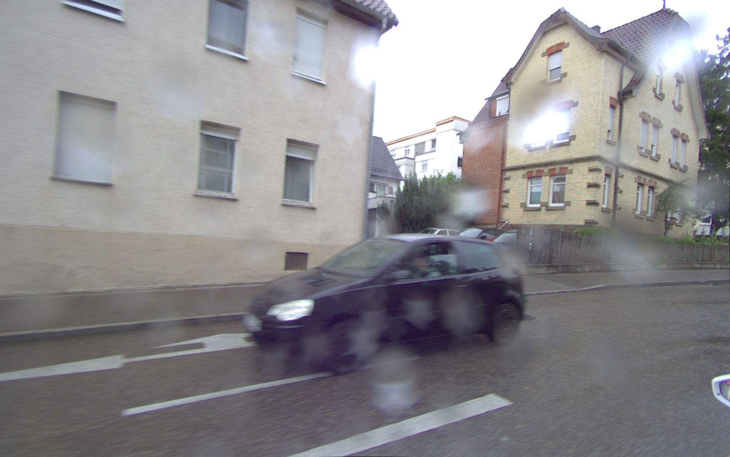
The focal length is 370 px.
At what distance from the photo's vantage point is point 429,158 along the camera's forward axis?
1713 inches

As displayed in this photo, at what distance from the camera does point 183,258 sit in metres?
7.74

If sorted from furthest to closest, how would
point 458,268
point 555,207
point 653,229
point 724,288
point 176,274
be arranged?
point 653,229
point 555,207
point 724,288
point 176,274
point 458,268

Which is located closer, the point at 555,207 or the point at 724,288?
the point at 724,288

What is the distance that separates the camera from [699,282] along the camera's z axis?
1277cm

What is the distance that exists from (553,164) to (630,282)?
7.99m

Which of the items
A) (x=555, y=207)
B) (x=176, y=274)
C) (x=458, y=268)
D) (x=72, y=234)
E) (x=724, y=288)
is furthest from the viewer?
(x=555, y=207)

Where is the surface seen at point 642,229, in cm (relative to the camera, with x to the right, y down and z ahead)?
(1436, -9, 1957)

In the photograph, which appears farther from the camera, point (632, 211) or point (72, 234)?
point (632, 211)

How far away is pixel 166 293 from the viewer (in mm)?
7542

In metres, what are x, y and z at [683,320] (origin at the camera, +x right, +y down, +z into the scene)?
(5.67, 1.54, 6.72)

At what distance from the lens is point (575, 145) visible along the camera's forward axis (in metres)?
17.6

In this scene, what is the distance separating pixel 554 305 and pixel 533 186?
43.4 feet

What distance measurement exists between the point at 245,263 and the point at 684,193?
84.9 ft

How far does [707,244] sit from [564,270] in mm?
10150

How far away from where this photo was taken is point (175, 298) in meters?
7.65

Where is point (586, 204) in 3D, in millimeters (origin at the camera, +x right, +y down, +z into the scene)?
(9952, -1166, 17064)

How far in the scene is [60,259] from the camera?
263 inches

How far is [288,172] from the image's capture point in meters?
9.40

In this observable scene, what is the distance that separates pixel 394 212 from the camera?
21607 millimetres

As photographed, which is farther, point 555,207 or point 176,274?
point 555,207

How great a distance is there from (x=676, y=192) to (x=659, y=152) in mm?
2512

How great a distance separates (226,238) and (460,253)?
5.05 metres
